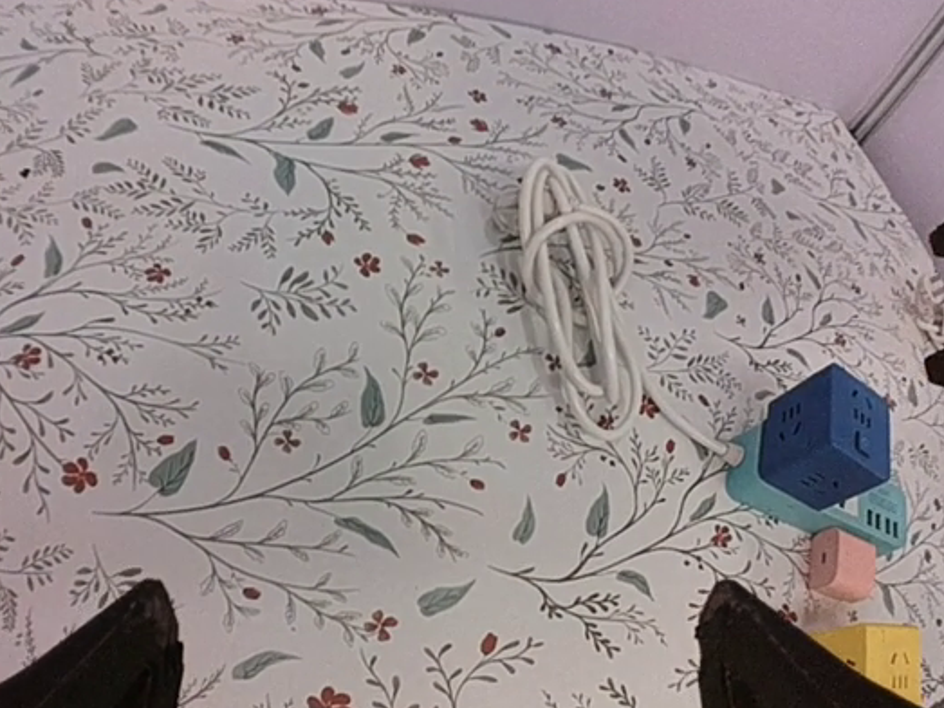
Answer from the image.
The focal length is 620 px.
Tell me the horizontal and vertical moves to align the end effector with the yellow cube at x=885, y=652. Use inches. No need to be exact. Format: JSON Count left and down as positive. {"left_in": -10, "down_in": 8}
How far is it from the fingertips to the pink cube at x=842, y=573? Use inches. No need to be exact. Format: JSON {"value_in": 14}
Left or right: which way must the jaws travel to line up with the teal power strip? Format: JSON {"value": "right"}
